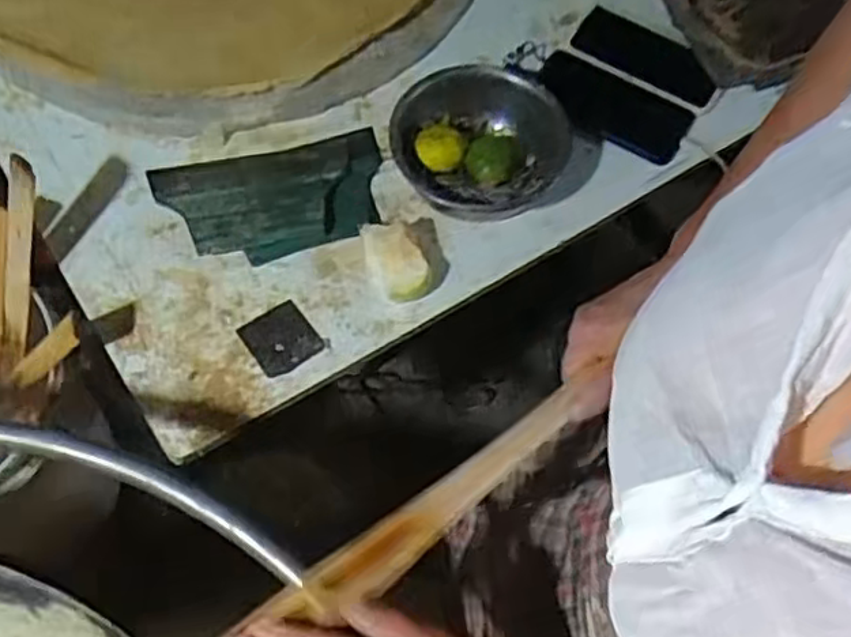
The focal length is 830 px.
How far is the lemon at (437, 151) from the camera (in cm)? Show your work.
Edges: (413, 144), (467, 144)
Physical span ≈ 5.3 cm
Apparent span = 467 − 413 = 54 px
Distance = focal length × physical span ÷ apparent span = 830 × 5.3 ÷ 54 = 81.5 cm
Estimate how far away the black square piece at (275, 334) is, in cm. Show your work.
Edges: (253, 358), (308, 321)
Physical span ≈ 6.1 cm
Apparent span = √((308 − 253)² + (358 − 321)²) = 66 px
Distance = focal length × physical span ÷ apparent span = 830 × 6.1 ÷ 66 = 76.7 cm
